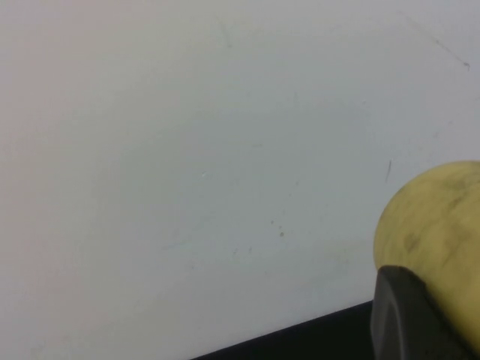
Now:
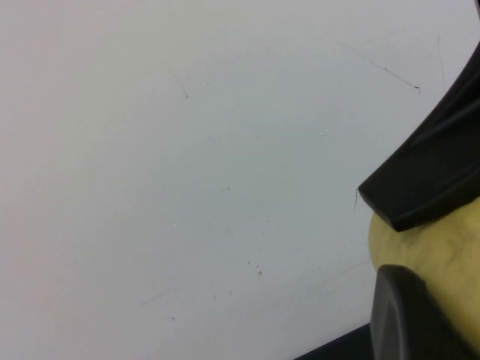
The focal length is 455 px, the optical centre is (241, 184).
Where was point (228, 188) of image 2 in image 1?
[260, 145]
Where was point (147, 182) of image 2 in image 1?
[181, 129]
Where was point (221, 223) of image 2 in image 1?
[249, 180]
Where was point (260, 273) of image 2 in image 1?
[282, 234]
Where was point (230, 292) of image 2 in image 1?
[250, 249]
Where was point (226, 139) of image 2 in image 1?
[265, 94]
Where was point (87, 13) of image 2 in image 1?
out of view
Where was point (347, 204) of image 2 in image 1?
[378, 175]
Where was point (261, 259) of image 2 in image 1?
[284, 221]
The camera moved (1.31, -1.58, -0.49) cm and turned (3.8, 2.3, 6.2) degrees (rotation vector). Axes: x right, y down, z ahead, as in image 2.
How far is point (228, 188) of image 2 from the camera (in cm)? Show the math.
In image 1: (260, 145)
Lens distortion: small
Without the rotation = (260, 145) rotated by (-3.8, -2.3, -6.2) degrees = (239, 174)
Disparity in y = 174 - 188 = -14 px
Pixels from centre = 174 - 184 = -10 px
Depth = (focal length × move down - pixels from centre × move ahead) / disparity = (455 × (-1.58) - (-10) × (-0.49)) / (-14) = (-718.9 - 4.9) / (-14) = -723.8 / (-14) = 51.7 cm
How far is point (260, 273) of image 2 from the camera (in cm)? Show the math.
In image 1: (282, 234)
Lens distortion: small
Without the rotation = (282, 234) rotated by (-3.8, -2.3, -6.2) degrees = (271, 261)
Disparity in y = 261 - 273 = -12 px
Pixels from centre = 261 - 184 = 77 px
Depth = (focal length × move down - pixels from centre × move ahead) / disparity = (455 × (-1.58) - 77 × (-0.49)) / (-12) = (-718.9 - (-37.73)) / (-12) = -681.17 / (-12) = 56.8 cm
